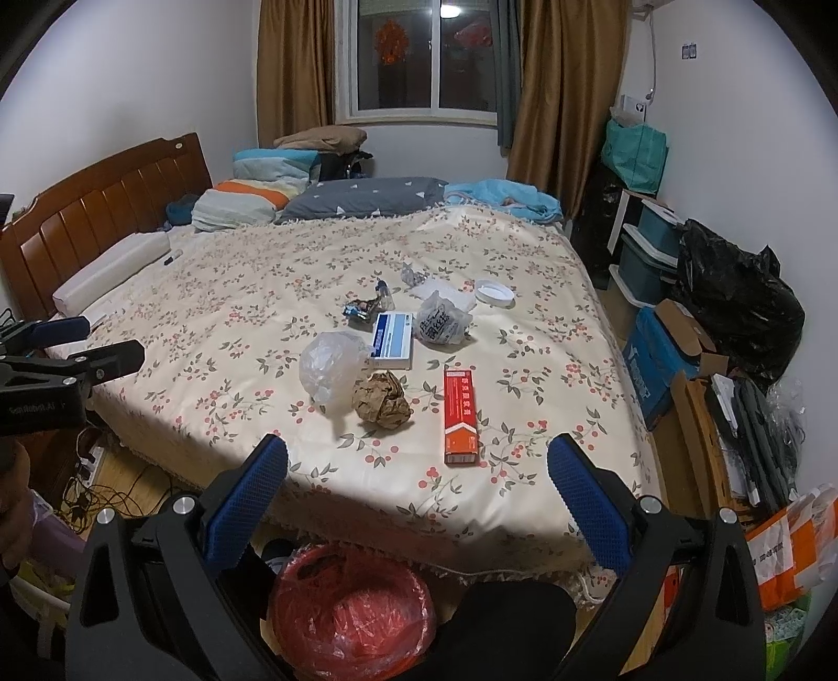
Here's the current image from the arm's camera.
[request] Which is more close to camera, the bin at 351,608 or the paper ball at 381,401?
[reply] The paper ball.
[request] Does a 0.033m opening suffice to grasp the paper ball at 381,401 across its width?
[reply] No.
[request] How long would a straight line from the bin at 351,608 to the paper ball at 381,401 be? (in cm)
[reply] 65.5cm.
